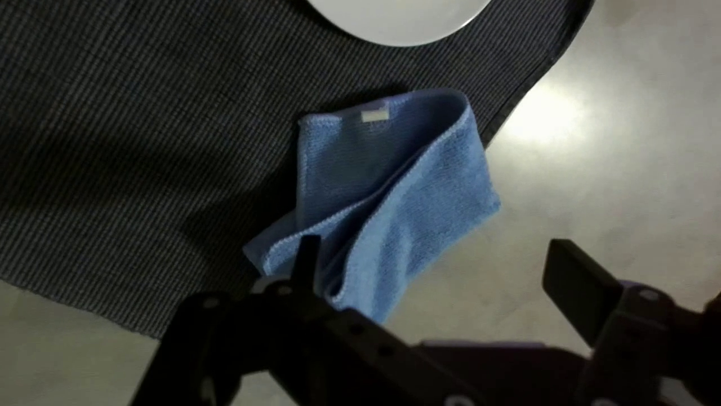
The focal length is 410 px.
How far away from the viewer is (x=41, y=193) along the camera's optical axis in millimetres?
206

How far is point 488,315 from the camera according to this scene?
0.324m

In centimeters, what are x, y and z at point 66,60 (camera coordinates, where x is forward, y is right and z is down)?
(19.3, -13.7, -6.7)

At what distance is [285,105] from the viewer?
227 millimetres

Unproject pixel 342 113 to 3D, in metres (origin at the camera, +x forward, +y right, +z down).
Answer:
(0.230, -0.010, -0.051)

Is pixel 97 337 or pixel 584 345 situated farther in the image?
pixel 584 345

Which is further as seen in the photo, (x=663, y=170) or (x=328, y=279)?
(x=663, y=170)

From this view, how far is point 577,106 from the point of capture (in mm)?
286

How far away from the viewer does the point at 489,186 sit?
0.234 meters

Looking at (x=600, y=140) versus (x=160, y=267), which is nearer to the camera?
(x=160, y=267)

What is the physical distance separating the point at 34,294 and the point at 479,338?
0.296 meters

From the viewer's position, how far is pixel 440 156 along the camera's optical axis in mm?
218

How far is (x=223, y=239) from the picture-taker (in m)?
0.241

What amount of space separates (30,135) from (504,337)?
33.9cm

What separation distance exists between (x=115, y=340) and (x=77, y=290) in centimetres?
3.9

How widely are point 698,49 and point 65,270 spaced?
440 mm

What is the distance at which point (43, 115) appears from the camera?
0.196 metres

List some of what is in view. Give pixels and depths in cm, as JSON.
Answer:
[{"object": "pale tag", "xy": [375, 115], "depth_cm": 21.9}]
